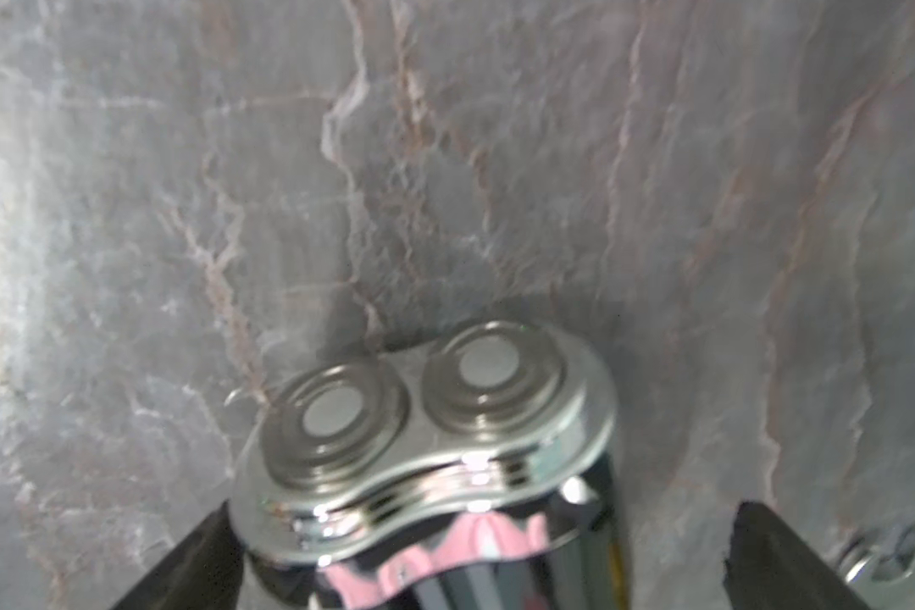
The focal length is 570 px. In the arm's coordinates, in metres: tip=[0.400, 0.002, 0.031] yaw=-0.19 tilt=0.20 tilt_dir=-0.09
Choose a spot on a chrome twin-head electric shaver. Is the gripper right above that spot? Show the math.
Chrome twin-head electric shaver: at (432, 524)
Where the gripper would land: (480, 546)
Gap right in the picture ≈ -0.008 m
Gap up in the picture ≈ 0.022 m
Picture right, in the arm's axes = (cos(yaw), sin(yaw)) = (cos(-0.19), sin(-0.19)) = (0.982, -0.189)
Picture up, in the arm's axes = (-sin(yaw), cos(yaw)) = (0.189, 0.982)
Move = gap right × picture right + gap up × picture up = -0.008 × (0.982, -0.189) + 0.022 × (0.189, 0.982) = (-0.004, 0.023) m
Target = tip + move = (0.400, 0.002) + (-0.004, 0.023) = (0.396, 0.025) m
Length of the move = √((-0.004)² + 0.023²) = 0.023 m
Lined up (within 0.02 m)? 0.023 ≥ 0.02, so no
